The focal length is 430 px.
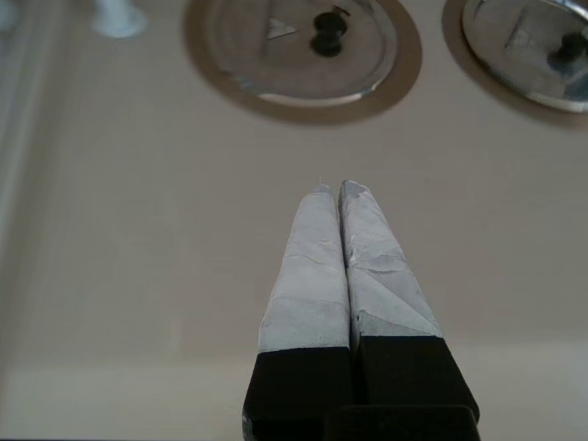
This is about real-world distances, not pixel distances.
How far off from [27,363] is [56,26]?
1.251 feet

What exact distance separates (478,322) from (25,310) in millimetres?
411

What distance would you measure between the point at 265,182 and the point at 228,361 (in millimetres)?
184

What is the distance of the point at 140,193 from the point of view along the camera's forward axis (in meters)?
0.431

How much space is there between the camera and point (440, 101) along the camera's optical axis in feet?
1.745

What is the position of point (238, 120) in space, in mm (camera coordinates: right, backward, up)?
(-62, -484, 112)

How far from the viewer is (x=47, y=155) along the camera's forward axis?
1.435 feet

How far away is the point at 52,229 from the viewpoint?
0.403 metres

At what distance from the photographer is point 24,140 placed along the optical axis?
0.425 m

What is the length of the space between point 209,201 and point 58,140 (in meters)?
0.172

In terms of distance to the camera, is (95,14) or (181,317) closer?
(181,317)

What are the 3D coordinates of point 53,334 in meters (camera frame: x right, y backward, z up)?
(-0.202, -0.361, -0.096)

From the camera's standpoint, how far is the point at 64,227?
0.406 meters

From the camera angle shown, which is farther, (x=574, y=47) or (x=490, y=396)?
(x=574, y=47)

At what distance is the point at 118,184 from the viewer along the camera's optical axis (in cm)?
43.3

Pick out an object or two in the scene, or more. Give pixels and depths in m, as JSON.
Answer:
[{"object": "black knob", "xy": [328, 32], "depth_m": 0.547}, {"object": "stainless lid", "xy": [297, 45], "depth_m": 0.546}]

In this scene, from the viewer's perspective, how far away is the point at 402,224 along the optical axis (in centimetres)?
44.8
